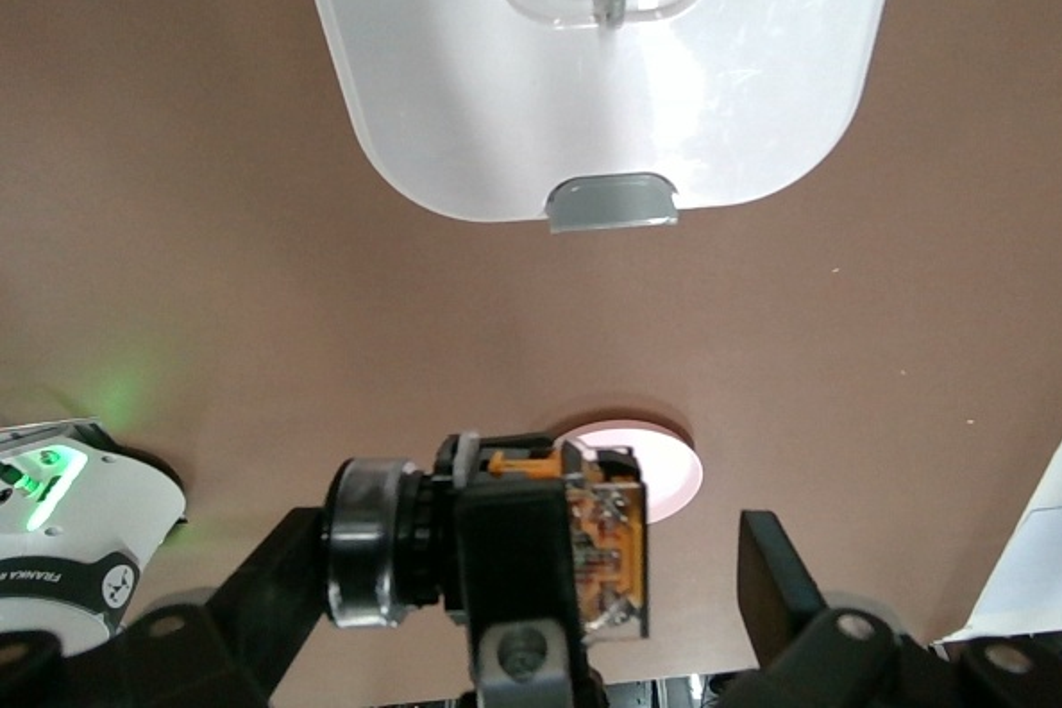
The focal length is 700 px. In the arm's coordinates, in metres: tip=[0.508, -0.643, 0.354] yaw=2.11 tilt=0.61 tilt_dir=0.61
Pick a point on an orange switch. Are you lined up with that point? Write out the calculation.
Orange switch: at (612, 537)
Going straight down, the gripper lands at: (527, 140)
Gap right in the picture: about 0.018 m
Gap up in the picture: about 0.008 m, ignoring height (the point only appears below the landing spot because of the viewpoint)
Picture right, in the arm's axes = (cos(yaw), sin(yaw)) = (cos(2.11), sin(2.11)) = (-0.513, 0.858)
Picture up, in the arm's axes = (-sin(yaw), cos(yaw)) = (-0.858, -0.513)
Move = gap right * picture right + gap up * picture up = 0.018 * (-0.513, 0.858) + 0.008 * (-0.858, -0.513) = (-0.016, 0.011) m
Goal = tip + move = (0.508, -0.643) + (-0.016, 0.011) = (0.492, -0.632) m
Distance to move = sqrt((-0.016)^2 + 0.011^2) = 0.019 m
Lined up (within 0.02 m)? 0.019 < 0.02, so yes
